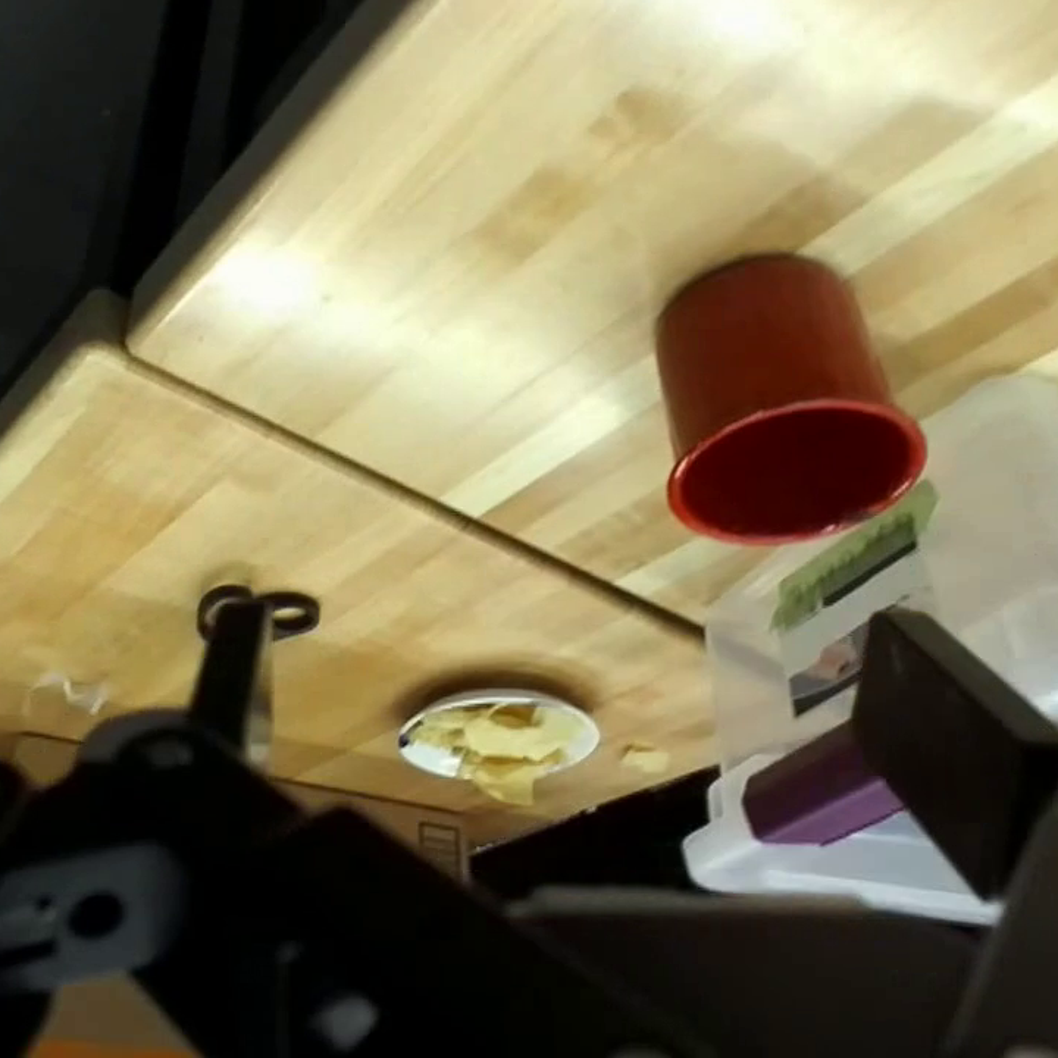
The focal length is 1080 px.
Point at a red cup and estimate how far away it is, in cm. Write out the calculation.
Position in the image: (797, 443)
Opposite edges: (699, 276), (827, 532)
Size in the image = √((827 - 699)² + (532 - 276)²) = 286 px
Actual size ≈ 11.5 cm
Depth = focal length · actual size / size in the image = 1080 · 11.5 / 286 = 43.4 cm
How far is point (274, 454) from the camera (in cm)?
51.2
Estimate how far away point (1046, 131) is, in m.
0.36
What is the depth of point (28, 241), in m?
1.69
